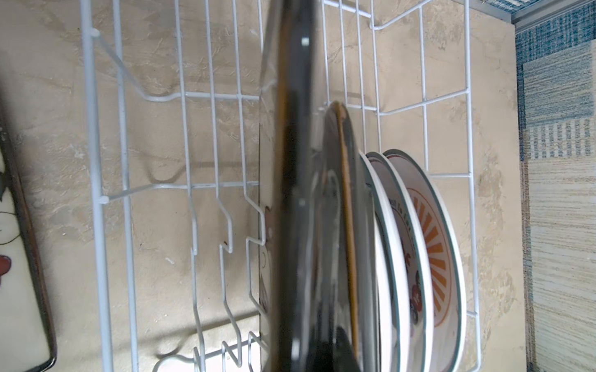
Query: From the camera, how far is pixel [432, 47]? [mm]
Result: 429
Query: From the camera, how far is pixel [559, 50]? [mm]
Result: 524
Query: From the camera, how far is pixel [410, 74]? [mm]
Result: 407
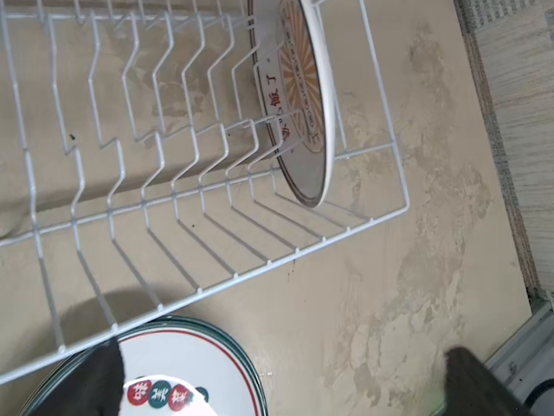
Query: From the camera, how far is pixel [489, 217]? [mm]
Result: 631
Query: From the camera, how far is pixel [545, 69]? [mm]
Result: 598
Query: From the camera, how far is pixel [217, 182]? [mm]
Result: 389
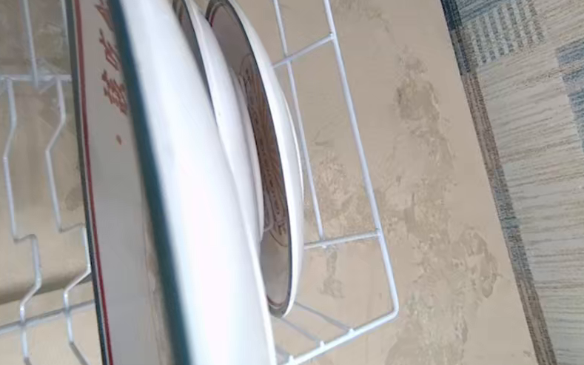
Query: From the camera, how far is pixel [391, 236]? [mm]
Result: 551
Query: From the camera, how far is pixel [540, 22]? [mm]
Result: 659
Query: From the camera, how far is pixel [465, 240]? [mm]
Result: 630
